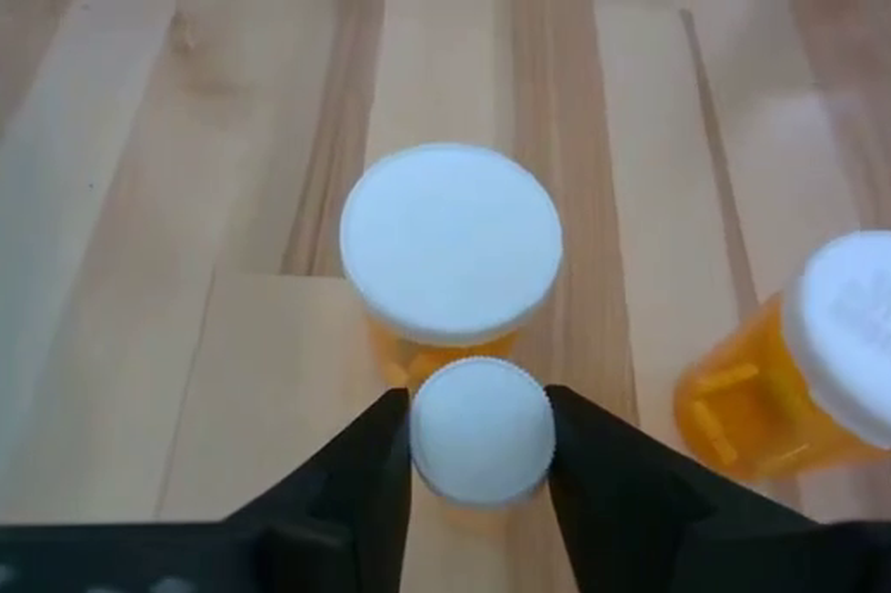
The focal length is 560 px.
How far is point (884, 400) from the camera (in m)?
0.10
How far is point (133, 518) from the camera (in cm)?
14.7
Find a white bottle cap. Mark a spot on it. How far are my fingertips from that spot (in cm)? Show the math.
Where the fingertips would meet: at (475, 413), depth ≈ 11.0 cm
White bottle cap: at (450, 224), depth ≈ 11.1 cm
Forward = object depth − fingertip depth = 11.1 − 11.0 = 0.1 cm
Right of the fingertips ≈ -0.5 cm
Down from the fingertips ≈ -3.7 cm
Straight-line distance = √(forward² + right² + down²) = √(0.1² + (-0.5)² + (-3.7)²) = 3.7 cm
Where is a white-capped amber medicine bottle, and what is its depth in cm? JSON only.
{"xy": [834, 385], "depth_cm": 10.1}
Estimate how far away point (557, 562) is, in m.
0.14
